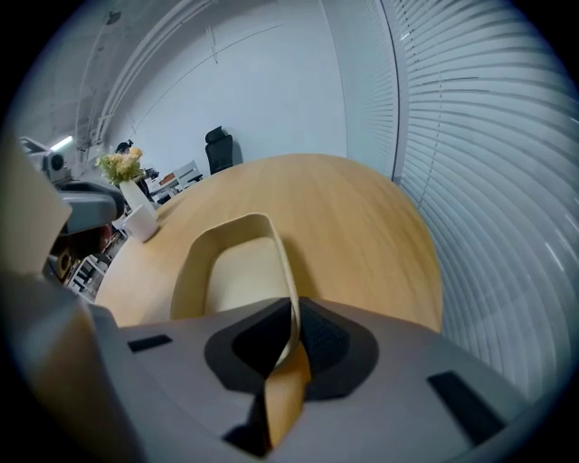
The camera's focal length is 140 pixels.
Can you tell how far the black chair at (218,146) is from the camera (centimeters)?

155 cm

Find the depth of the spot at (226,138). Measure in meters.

1.49 m

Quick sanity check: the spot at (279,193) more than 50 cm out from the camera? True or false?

false

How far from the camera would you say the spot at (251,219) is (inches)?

7 in

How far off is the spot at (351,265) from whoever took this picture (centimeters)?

16 cm

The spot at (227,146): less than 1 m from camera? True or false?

false

